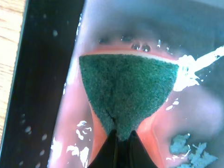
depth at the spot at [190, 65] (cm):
9.8
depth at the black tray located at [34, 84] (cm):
9.1
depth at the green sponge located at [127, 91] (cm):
8.1
